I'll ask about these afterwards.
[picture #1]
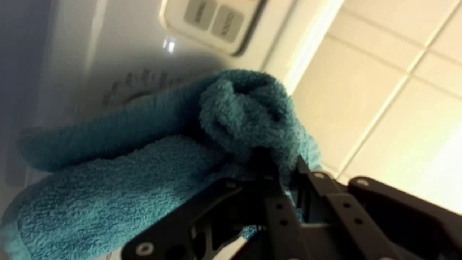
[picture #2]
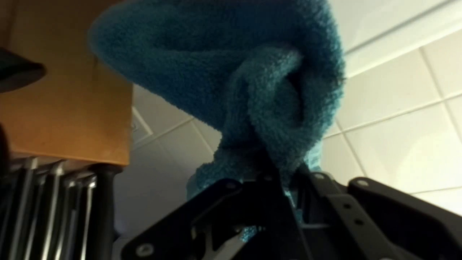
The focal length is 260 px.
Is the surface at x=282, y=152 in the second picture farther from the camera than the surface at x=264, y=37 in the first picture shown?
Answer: no
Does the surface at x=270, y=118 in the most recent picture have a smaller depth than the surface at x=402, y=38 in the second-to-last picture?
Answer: yes
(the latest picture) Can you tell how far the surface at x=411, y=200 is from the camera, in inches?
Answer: about 4.2 inches
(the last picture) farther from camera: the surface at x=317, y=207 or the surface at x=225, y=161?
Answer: the surface at x=225, y=161
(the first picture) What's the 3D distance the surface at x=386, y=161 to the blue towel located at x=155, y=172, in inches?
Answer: about 9.3 inches
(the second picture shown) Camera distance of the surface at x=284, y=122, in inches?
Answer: about 5.1 inches
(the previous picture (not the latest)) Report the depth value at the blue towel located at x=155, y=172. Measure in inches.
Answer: about 5.4 inches
